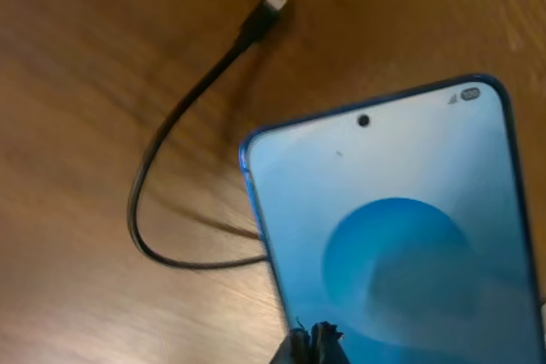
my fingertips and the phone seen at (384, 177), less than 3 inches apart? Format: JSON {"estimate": true}
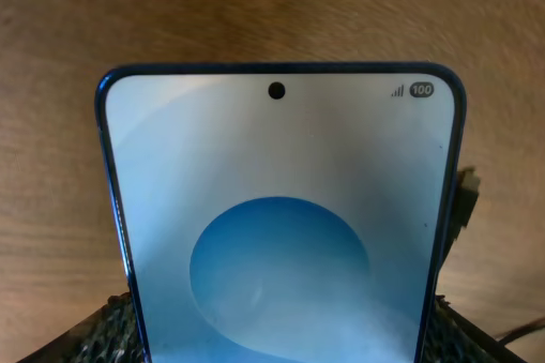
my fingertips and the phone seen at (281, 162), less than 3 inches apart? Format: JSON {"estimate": true}
